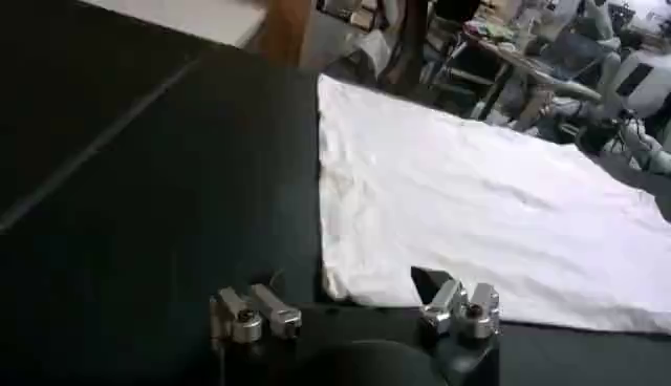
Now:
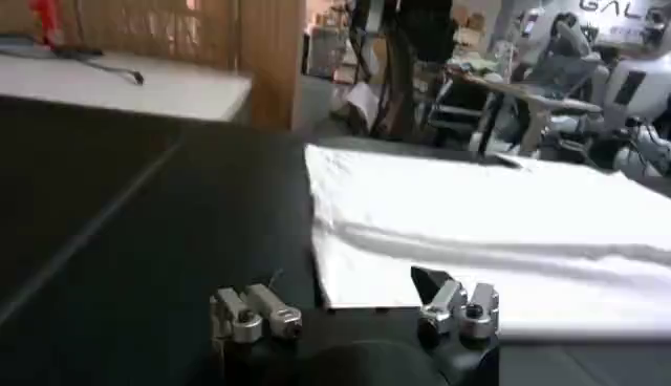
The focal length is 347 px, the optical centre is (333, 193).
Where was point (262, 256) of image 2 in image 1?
[260, 160]
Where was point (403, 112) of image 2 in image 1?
[410, 68]
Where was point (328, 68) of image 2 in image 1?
[346, 8]
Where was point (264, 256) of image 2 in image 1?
[262, 160]
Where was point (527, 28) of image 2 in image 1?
[555, 0]
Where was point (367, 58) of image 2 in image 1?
[387, 3]
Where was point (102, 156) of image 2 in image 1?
[130, 60]
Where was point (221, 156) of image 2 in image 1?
[233, 78]
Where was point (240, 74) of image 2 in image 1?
[256, 1]
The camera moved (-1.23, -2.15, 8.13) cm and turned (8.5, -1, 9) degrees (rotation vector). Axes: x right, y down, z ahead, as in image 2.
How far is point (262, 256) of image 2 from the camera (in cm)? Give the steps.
Match in image 1: (260, 160)
Lens distortion: small
Corrected for the turn = (260, 160) rotated by (-8.5, 1, -9) degrees = (266, 223)
Parallax in y = 223 − 256 = -33 px
Pixels from centre = 223 − 193 = 30 px
Depth = (focal length × move down − pixels from centre × move ahead) / parallax = (347 × (-2.15) − 30 × 8.13) / (-33) = (-746.05 − 243.9) / (-33) = -989.95 / (-33) = 30.0 cm
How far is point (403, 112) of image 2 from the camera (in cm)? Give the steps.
Match in image 1: (410, 68)
Lens distortion: small
Corrected for the turn = (410, 68) rotated by (-8.5, 1, -9) degrees = (397, 113)
Parallax in x = 397 − 403 = -6 px, too small to triangulate
Estimated depth ≈ 159.5 cm
